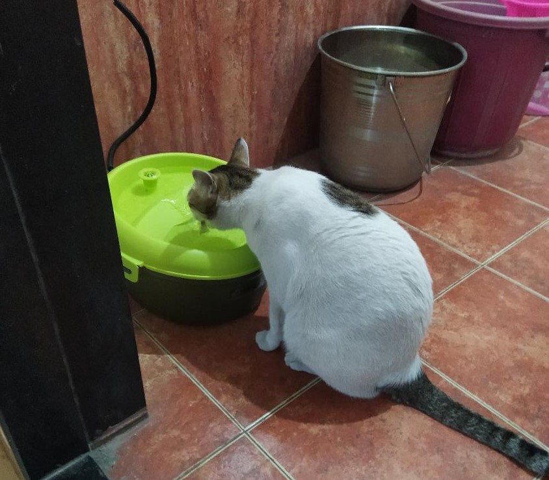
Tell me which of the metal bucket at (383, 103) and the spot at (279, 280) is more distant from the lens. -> the metal bucket at (383, 103)
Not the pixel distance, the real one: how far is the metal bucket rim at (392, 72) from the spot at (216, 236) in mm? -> 427 mm
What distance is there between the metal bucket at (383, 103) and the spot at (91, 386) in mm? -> 714 mm
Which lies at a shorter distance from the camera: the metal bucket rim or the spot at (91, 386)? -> the spot at (91, 386)
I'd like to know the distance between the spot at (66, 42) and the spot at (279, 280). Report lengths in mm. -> 435 mm
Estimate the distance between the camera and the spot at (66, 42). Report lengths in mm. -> 808 mm
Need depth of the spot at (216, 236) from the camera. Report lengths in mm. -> 1196 mm
